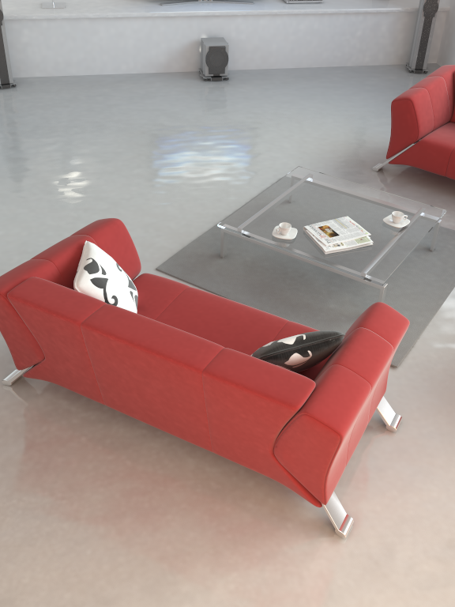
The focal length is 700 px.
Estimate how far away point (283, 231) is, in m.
4.413
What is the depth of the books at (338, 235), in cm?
446.6
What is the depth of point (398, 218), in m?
4.583
